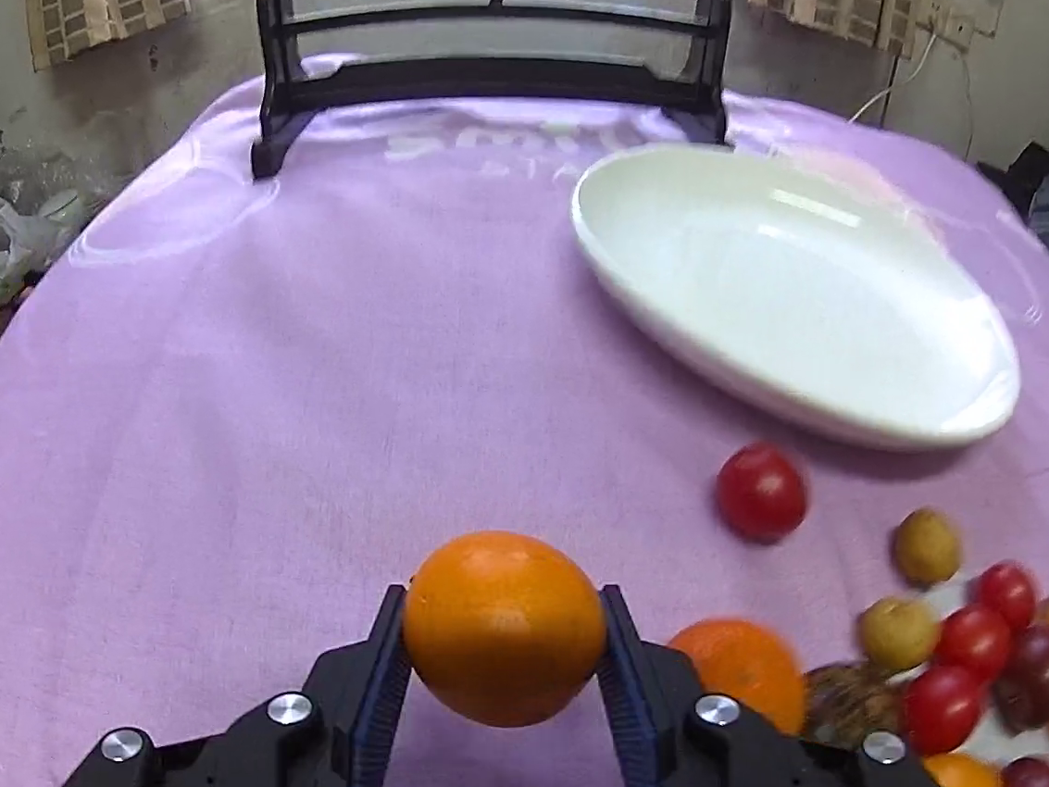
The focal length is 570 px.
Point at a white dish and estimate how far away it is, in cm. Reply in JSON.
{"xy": [794, 285], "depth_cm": 26.6}
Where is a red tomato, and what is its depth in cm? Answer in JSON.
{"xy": [758, 485], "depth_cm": 16.6}
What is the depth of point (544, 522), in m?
0.182
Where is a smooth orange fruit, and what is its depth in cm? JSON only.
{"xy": [501, 619], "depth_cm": 9.2}
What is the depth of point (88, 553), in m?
0.162
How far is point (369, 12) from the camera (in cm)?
31.8
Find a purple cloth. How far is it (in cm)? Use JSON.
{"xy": [233, 418], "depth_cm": 20.1}
